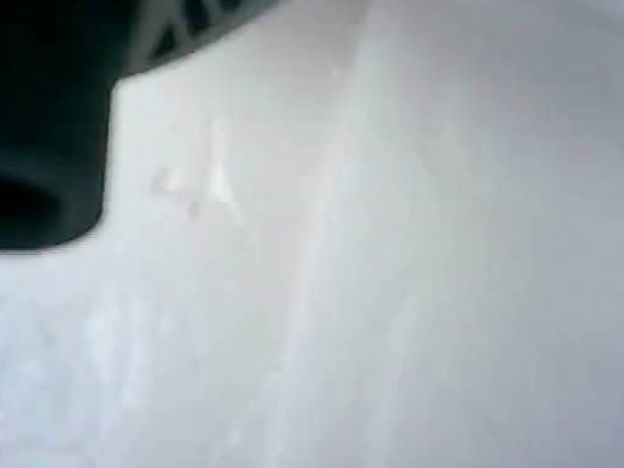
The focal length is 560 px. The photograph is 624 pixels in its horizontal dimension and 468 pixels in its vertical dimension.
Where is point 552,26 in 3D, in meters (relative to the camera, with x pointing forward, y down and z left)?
(0.190, -0.068, -0.079)

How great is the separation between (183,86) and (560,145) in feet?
0.440

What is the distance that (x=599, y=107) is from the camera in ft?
0.658

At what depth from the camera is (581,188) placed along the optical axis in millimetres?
211

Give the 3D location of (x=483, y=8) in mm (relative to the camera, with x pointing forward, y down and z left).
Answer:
(188, -74, -56)

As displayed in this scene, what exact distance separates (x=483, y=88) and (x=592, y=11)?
0.041 m

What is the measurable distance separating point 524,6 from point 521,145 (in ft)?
0.152

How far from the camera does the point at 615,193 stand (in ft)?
0.694

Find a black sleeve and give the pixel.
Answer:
(1, 129)

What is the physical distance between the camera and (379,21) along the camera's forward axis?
0.188 meters

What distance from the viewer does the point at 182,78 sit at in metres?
0.191

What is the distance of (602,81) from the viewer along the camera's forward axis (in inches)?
7.77

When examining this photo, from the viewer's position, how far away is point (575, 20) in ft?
0.622

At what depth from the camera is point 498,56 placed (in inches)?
7.61

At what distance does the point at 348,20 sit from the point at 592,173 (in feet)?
0.341
